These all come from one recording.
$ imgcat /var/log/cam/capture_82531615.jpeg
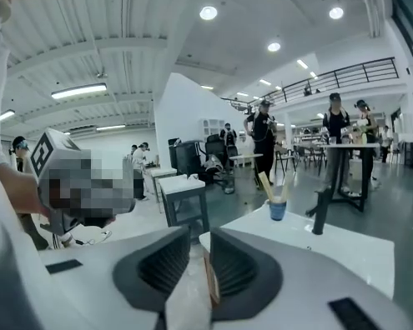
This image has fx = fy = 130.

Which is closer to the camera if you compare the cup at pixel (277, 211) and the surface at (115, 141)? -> the cup at pixel (277, 211)
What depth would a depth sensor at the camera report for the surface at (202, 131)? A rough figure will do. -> ~4.0 metres
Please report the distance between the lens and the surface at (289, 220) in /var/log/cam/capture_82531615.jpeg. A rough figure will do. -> ~0.5 metres
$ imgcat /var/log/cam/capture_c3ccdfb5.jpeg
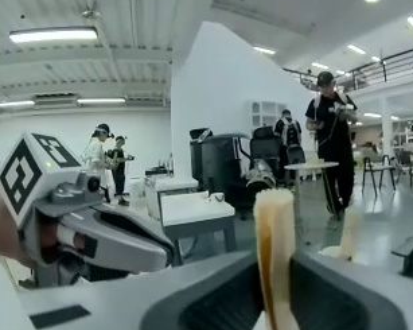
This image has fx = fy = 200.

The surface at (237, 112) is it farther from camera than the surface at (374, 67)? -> nope
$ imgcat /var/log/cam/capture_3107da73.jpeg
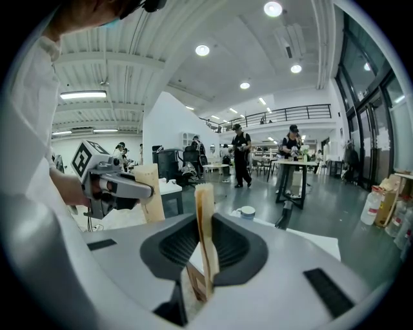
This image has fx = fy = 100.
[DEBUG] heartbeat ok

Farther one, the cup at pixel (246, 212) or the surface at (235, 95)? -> the surface at (235, 95)
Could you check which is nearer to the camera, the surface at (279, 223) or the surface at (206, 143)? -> the surface at (279, 223)
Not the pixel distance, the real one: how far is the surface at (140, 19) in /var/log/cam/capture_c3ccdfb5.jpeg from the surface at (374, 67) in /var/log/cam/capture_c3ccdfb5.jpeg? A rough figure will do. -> ~6.7 metres
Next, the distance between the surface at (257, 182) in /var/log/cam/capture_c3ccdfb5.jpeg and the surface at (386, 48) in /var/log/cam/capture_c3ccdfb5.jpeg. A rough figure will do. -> ~8.3 metres
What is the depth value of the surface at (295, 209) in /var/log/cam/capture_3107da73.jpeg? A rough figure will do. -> ~1.2 metres
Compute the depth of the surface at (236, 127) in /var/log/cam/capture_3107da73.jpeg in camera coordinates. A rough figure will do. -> ~2.2 metres
